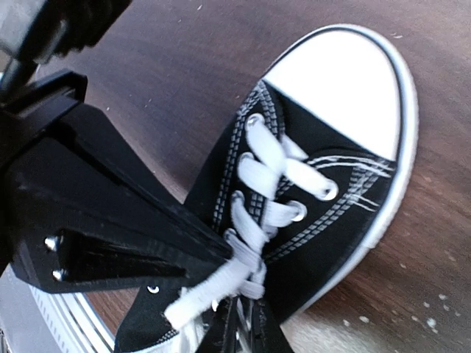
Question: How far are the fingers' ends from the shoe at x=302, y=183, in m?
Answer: 0.056 meters

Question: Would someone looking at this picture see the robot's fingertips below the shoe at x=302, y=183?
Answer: yes

